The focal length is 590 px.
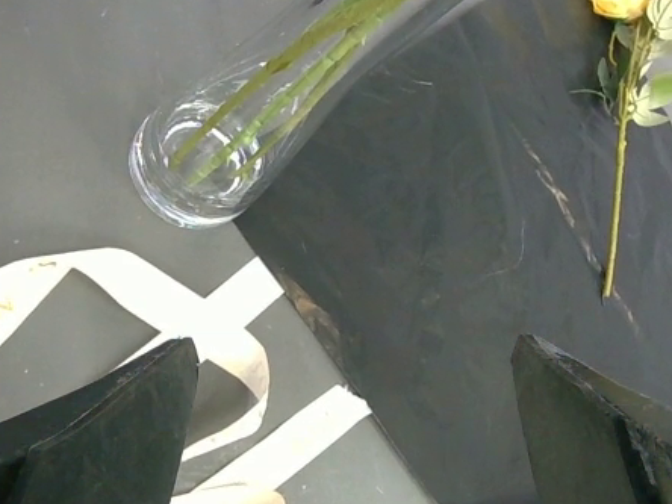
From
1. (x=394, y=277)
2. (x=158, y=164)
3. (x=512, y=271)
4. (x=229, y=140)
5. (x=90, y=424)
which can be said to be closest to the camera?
(x=90, y=424)

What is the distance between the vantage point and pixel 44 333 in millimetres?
266

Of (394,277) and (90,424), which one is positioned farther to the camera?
(394,277)

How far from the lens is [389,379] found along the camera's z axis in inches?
14.35

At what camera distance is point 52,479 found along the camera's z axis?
0.079 metres

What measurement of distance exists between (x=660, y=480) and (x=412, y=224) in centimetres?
33.2

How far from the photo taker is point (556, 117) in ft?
1.732

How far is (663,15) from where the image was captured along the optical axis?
0.594 m

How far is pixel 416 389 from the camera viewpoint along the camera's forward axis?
1.227 ft

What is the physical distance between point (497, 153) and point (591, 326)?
0.548 ft

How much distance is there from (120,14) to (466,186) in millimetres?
256

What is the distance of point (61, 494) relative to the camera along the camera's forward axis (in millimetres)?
81

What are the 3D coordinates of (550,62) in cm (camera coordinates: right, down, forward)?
(19.7, -17.3, 54.3)

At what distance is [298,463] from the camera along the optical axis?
0.320 metres

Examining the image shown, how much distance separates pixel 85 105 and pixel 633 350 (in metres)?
0.476

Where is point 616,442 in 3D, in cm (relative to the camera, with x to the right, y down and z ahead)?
(4.2, 2.9, 8.6)

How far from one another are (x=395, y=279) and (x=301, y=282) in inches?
2.77

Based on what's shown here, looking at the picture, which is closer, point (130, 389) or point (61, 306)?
point (130, 389)

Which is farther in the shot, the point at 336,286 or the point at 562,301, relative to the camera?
the point at 562,301

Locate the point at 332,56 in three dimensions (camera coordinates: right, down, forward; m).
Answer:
(-0.001, -0.067, 0.206)

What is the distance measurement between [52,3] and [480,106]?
307 millimetres

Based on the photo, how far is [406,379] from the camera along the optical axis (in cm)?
37.1

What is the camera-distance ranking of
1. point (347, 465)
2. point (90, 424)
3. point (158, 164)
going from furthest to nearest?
point (347, 465), point (158, 164), point (90, 424)
